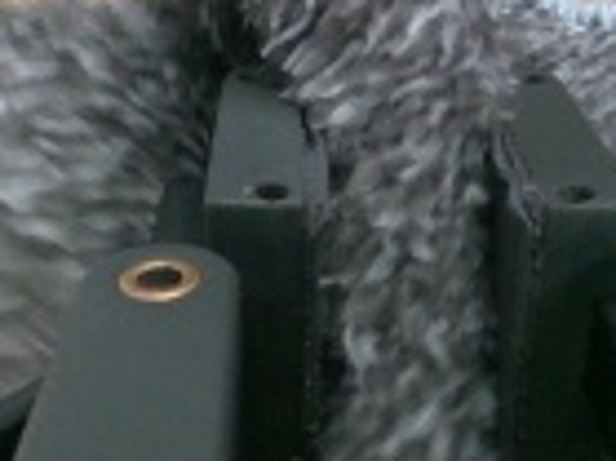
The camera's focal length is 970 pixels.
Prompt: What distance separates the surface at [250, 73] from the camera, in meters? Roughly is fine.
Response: Approximately 0.10 m.

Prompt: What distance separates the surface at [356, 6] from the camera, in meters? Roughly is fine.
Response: Approximately 0.10 m.

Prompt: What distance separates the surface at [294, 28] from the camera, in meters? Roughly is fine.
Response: Approximately 0.10 m.

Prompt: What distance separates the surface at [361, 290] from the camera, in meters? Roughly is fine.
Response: Approximately 0.09 m.

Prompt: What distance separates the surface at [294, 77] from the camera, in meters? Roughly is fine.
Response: Approximately 0.10 m.

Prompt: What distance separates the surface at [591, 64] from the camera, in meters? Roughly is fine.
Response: Approximately 0.13 m.

